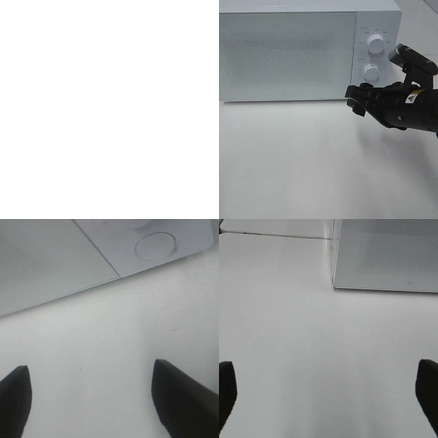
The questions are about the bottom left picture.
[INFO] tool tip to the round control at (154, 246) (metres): 0.139
